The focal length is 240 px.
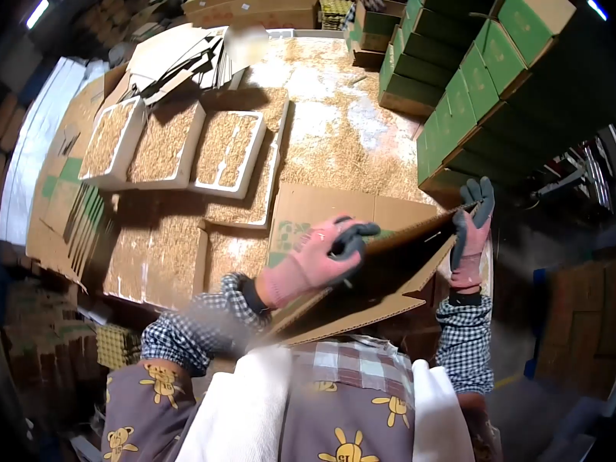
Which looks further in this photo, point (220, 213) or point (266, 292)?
point (220, 213)

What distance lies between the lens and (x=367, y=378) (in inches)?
7.96

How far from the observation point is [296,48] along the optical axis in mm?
804

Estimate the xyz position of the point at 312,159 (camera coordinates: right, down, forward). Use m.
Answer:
(0.012, -0.217, 0.693)

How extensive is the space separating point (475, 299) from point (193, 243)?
0.64 m

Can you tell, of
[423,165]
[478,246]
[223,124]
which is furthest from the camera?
[423,165]

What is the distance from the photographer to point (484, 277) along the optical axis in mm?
610

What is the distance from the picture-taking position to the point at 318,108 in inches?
28.94

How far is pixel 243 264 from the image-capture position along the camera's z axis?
0.64m

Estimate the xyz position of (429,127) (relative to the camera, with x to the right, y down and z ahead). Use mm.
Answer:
(358, -308, 583)

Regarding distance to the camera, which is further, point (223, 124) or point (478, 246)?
point (223, 124)

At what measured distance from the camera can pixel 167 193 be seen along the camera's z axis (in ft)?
1.97

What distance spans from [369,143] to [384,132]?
0.248 feet

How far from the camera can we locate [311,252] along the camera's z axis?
27.7 cm

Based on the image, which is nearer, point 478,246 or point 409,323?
point 478,246

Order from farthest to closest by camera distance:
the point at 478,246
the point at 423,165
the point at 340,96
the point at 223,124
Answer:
the point at 340,96 → the point at 423,165 → the point at 223,124 → the point at 478,246

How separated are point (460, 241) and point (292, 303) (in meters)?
0.24

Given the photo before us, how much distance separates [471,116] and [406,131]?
37.8cm

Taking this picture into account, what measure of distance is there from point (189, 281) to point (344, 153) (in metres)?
0.58

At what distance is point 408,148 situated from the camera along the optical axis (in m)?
0.70

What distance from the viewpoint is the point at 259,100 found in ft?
2.18

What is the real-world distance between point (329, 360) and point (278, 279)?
115 millimetres

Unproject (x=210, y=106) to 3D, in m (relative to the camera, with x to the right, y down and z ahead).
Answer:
(-0.325, -0.412, 0.655)
